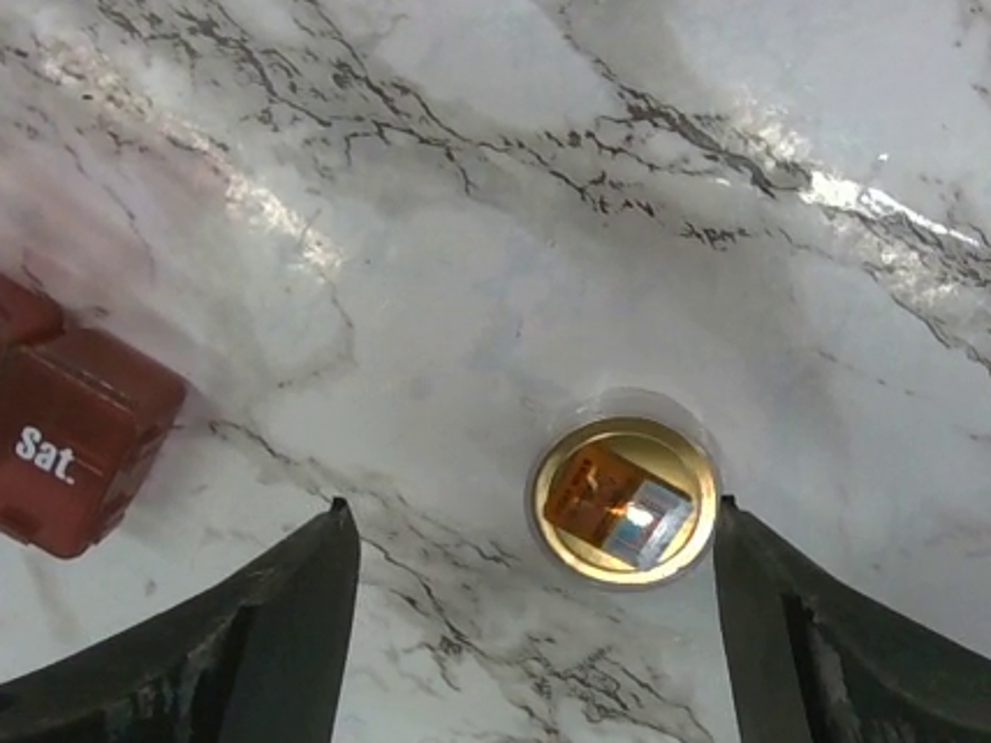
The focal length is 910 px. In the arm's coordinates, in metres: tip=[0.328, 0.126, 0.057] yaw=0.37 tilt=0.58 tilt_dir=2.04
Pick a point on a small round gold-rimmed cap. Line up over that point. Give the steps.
Small round gold-rimmed cap: at (624, 501)
Spot straight below the gripper: (549, 471)
Offset right in the picture: about 0.015 m
Offset up in the picture: about -0.006 m
Picture right, in the arm's axes = (cos(yaw), sin(yaw)) = (cos(0.37), sin(0.37)) = (0.932, 0.362)
Picture up, in the arm's axes = (-sin(yaw), cos(yaw)) = (-0.362, 0.932)
Move = offset right * picture right + offset up * picture up = 0.015 * (0.932, 0.362) + (-0.006) * (-0.362, 0.932) = (0.016, 0.000) m
Target = tip + move = (0.328, 0.126) + (0.016, 0.000) = (0.344, 0.126) m
Distance to move = sqrt(0.016^2 + 0.000^2) = 0.016 m
Lined up to begin with (within 0.02 m)? 0.016 < 0.02, so yes
